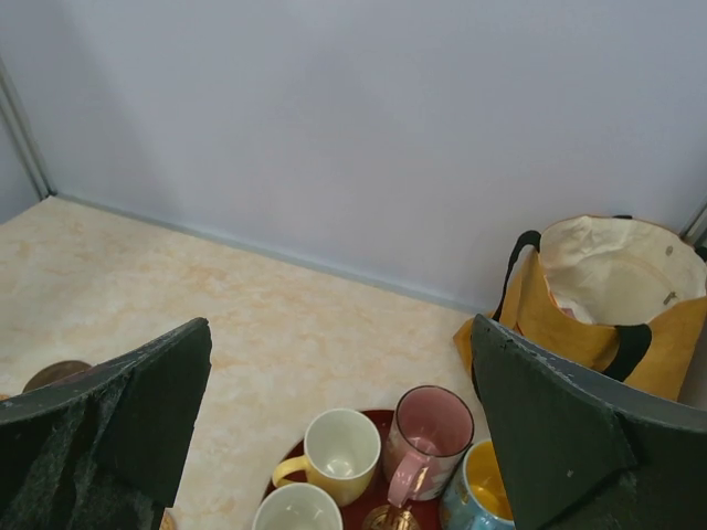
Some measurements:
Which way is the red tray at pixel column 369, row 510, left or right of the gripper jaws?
Pretty sure it's right.

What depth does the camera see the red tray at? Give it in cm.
Around 50.4 centimeters.

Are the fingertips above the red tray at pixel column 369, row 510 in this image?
Yes.

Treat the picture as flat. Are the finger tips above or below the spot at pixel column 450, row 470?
In the picture, the finger tips are above the spot at pixel column 450, row 470.

